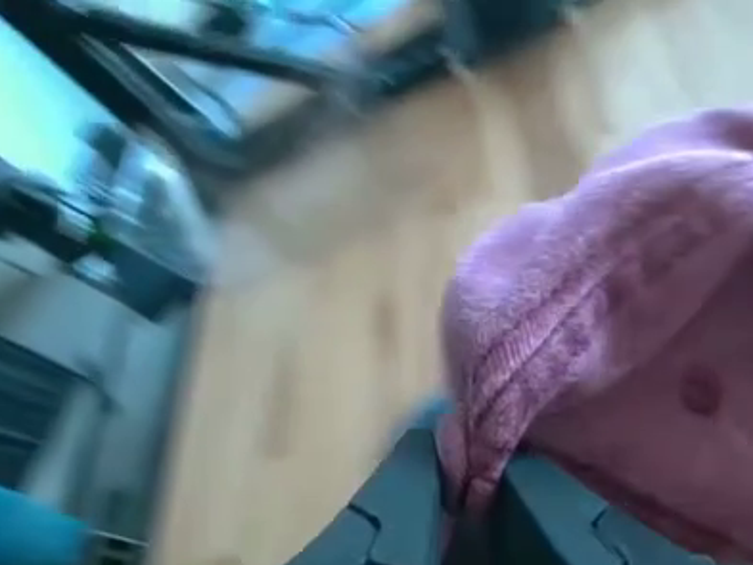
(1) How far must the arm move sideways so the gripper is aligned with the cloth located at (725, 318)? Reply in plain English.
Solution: The lateral shift required before the jaws line up with the cloth located at (725, 318) is 55 mm to the right.
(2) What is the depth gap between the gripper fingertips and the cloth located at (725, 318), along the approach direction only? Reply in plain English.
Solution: Looking down the gripper's axis, the fingertips are behind the cloth located at (725, 318) by 24 mm.
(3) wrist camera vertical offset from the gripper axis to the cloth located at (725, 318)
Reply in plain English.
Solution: In the wrist view, the vertical jog that puts the tool tip in line with the cloth located at (725, 318) is 16 mm up.
